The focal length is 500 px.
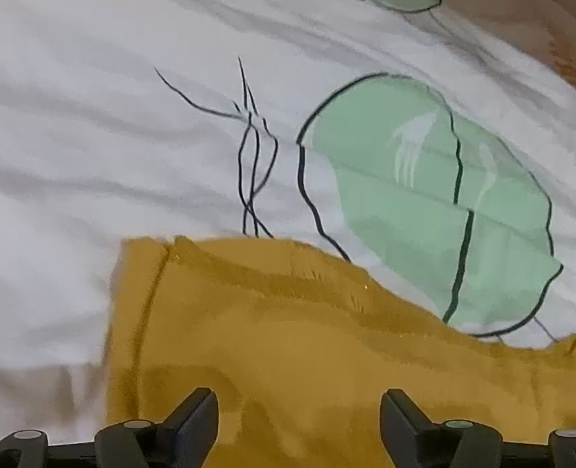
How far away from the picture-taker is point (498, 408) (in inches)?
10.07

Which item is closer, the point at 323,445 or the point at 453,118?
the point at 323,445

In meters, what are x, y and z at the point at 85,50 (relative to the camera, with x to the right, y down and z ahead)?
(-0.135, -0.126, 0.304)

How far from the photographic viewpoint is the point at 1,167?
225 millimetres

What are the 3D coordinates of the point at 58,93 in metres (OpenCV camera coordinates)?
(-0.139, -0.088, 0.277)

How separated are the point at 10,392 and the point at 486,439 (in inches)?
6.61

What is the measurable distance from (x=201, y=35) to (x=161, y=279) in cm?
20.5

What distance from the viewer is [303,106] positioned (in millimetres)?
364

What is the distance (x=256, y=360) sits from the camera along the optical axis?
0.218 meters

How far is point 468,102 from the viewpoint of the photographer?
0.491 m

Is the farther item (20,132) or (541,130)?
(541,130)

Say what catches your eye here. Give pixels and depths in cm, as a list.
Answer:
- bed cover [37, 141]: 24.7 cm
- small mustard-yellow knit garment [340, 376]: 23.0 cm

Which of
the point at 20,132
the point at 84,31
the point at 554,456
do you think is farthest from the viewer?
the point at 84,31

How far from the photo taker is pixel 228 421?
7.70 inches

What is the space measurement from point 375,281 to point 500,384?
9.9 cm

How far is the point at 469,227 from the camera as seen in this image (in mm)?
352

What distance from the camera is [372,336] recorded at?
25.2 cm

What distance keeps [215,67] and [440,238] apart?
0.655 feet
